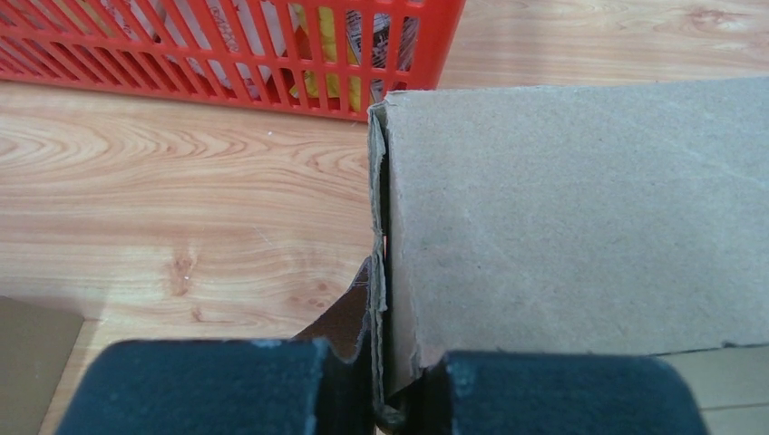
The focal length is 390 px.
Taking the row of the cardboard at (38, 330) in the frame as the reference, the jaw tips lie above it.
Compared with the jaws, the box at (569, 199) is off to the right.
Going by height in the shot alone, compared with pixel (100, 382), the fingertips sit higher.
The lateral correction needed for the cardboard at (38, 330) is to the left.
